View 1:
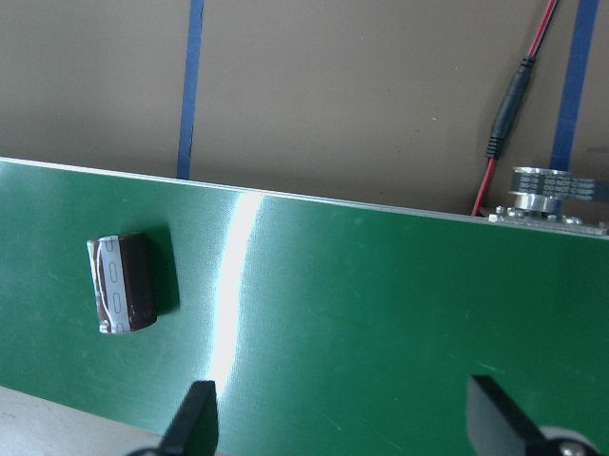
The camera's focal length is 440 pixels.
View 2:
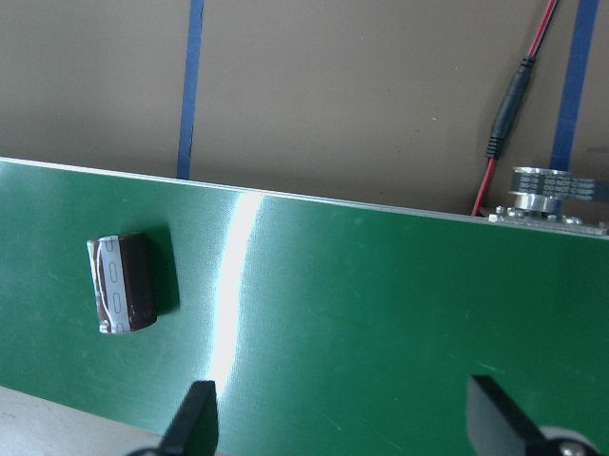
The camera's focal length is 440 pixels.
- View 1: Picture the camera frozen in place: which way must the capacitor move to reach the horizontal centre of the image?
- right
